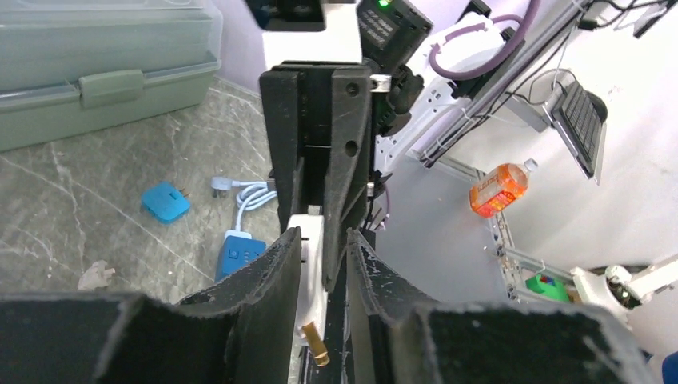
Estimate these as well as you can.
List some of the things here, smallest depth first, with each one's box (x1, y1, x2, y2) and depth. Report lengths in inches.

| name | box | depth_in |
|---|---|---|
| crumpled clear plastic | [78, 260, 115, 290] | 17.2 |
| green plastic storage box | [0, 0, 222, 151] | 18.8 |
| blue plug adapter | [142, 182, 190, 224] | 22.3 |
| orange drink bottle | [469, 158, 538, 218] | 35.6 |

